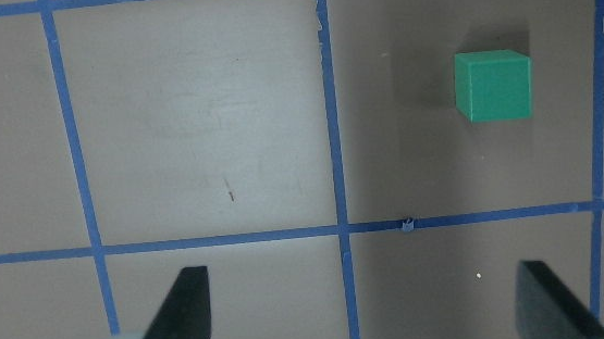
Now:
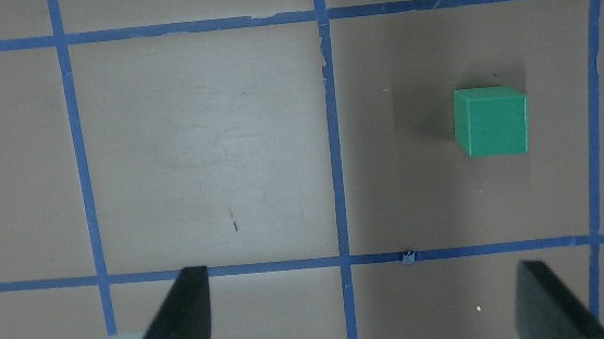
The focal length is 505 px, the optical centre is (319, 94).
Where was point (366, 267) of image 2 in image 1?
[364, 236]
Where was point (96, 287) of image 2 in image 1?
[91, 258]
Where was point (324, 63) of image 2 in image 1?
[320, 27]
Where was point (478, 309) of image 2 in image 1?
[478, 276]
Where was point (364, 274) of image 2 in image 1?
[362, 242]
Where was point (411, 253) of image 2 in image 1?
[411, 221]
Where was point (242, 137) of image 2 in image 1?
[236, 105]
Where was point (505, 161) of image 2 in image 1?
[507, 127]
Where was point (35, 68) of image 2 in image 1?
[19, 36]
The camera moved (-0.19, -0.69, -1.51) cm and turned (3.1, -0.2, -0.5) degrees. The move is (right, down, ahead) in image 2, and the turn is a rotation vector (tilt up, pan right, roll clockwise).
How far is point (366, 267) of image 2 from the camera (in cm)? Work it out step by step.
In image 1: (364, 236)
Lens distortion: small
With the camera's turn undone = (364, 236) rotated by (-3.1, 0.2, 0.5) degrees = (365, 266)
Parallax in x = 365 - 366 = -1 px, too small to triangulate
Depth by eye ≈ 49.4 cm
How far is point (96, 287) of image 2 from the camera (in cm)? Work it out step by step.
In image 1: (91, 258)
Lens distortion: small
With the camera's turn undone = (91, 258) rotated by (-3.1, 0.2, 0.5) degrees = (87, 286)
Parallax in x = 87 - 96 = -9 px, too small to triangulate
Depth by eye ≈ 50.3 cm
